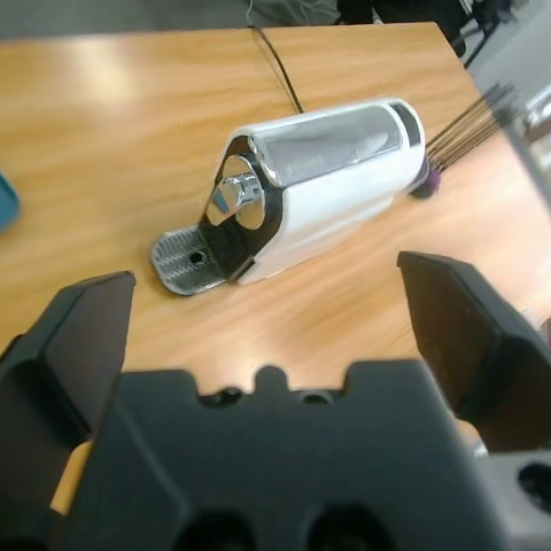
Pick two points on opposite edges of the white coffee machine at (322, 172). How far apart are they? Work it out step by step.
True span ≈ 32.1 cm
Edge pixels: (153, 247), (423, 128)
Span in the image = √((423 - 153)² + (247 - 128)²) = 295 px
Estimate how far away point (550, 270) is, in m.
0.782
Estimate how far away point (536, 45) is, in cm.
153.1
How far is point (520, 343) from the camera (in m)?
0.070
